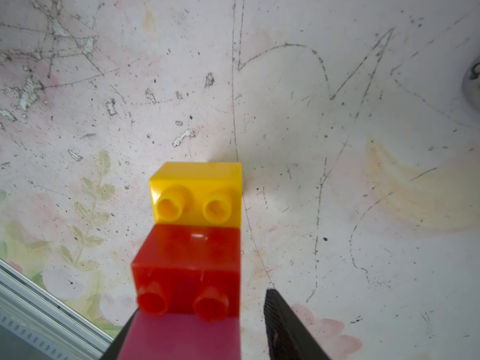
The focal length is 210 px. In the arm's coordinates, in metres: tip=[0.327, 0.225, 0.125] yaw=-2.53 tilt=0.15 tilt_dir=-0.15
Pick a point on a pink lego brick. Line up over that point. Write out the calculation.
Pink lego brick: at (173, 345)
Spot straight below the gripper: (223, 197)
Error right in the picture: about -0.007 m
Error up in the picture: about 0.022 m (as if seen from straight overhead; perspective puts the point's pixel below the landing spot)
Picture right, in the arm's axes = (cos(yaw), sin(yaw)) = (cos(-2.53), sin(-2.53)) = (-0.819, -0.574)
Picture up, in the arm's axes = (-sin(yaw), cos(yaw)) = (0.574, -0.819)
Move = error right * picture right + error up * picture up = -0.007 * (-0.819, -0.574) + 0.022 * (0.574, -0.819) = (0.018, -0.014) m
Target = tip + move = (0.327, 0.225) + (0.018, -0.014) = (0.345, 0.211) m
Distance to move = sqrt(0.018^2 + (-0.014)^2) = 0.023 m
Lined up before moving (within 0.02 m)? 0.023 >= 0.02, so no
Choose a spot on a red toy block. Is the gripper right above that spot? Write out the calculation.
Red toy block: at (186, 263)
Spot straight below the gripper: (223, 197)
Error right in the picture: about -0.005 m
Error up in the picture: about 0.040 m (as if seen from straight overhead; perspective puts the point's pixel below the landing spot)
Picture right, in the arm's axes = (cos(yaw), sin(yaw)) = (cos(-2.53), sin(-2.53)) = (-0.819, -0.574)
Picture up, in the arm's axes = (-sin(yaw), cos(yaw)) = (0.574, -0.819)
Move = error right * picture right + error up * picture up = -0.005 * (-0.819, -0.574) + 0.040 * (0.574, -0.819) = (0.027, -0.030) m
Target = tip + move = (0.327, 0.225) + (0.027, -0.030) = (0.354, 0.195) m
Distance to move = sqrt(0.027^2 + (-0.030)^2) = 0.040 m
Lined up (within 0.02 m)? 0.040 >= 0.02, so no
